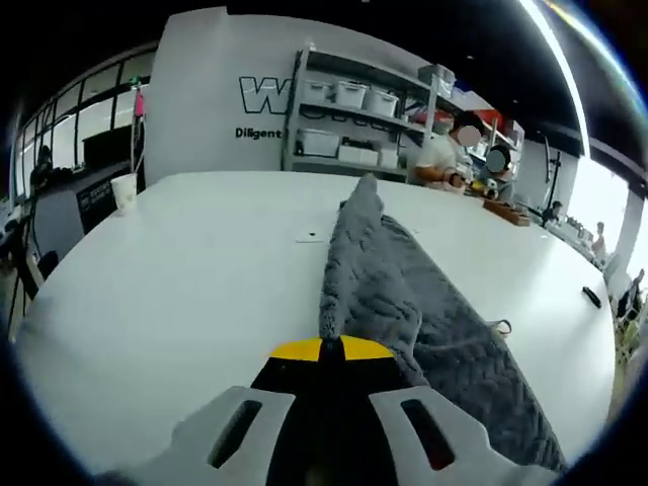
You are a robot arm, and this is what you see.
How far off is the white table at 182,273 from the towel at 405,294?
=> approx. 0.260 meters
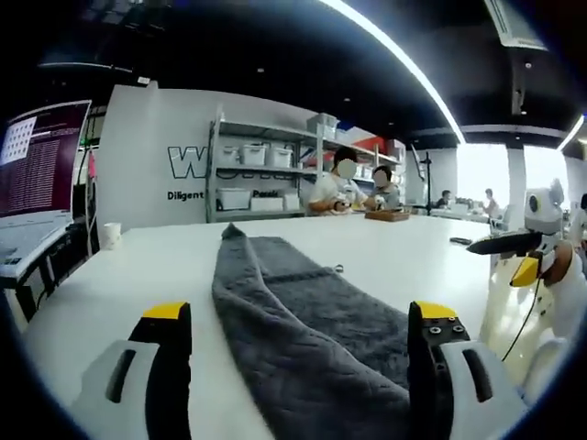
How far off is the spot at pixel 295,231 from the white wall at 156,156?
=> approx. 2.396 meters
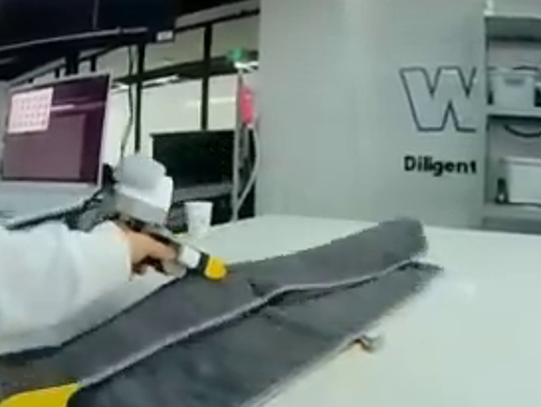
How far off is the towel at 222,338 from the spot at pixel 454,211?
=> approx. 2.636 meters
